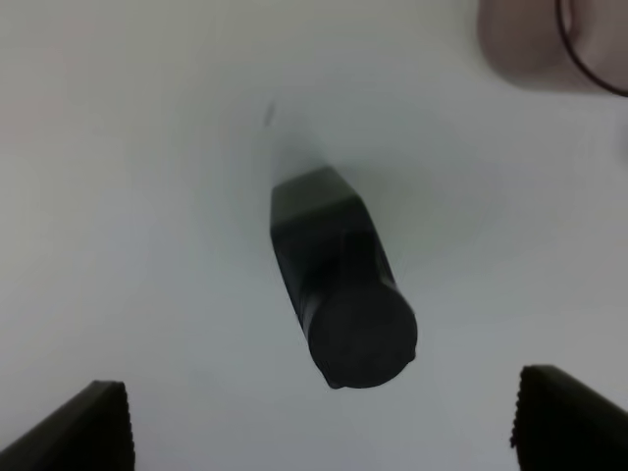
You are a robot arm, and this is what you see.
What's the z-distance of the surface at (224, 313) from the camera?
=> Roughly 30.0 centimetres.
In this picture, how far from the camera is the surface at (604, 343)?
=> Roughly 32.8 centimetres.
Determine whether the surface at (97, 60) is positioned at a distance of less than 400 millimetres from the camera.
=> Yes.
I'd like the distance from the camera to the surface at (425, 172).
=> Roughly 29.8 centimetres.
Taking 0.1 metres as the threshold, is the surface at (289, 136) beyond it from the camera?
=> Yes.
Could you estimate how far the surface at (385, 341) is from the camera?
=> Roughly 16.4 centimetres.
